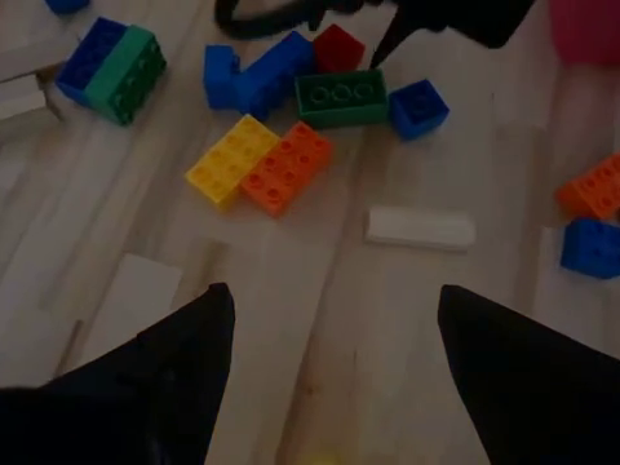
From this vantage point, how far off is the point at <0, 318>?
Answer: It's 26 cm away.
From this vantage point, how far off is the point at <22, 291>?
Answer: It's 27 cm away.
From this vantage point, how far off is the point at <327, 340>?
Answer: It's 27 cm away.
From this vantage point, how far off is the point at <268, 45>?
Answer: It's 34 cm away.
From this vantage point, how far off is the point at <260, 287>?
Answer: It's 28 cm away.
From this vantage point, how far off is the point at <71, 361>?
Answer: It's 26 cm away.
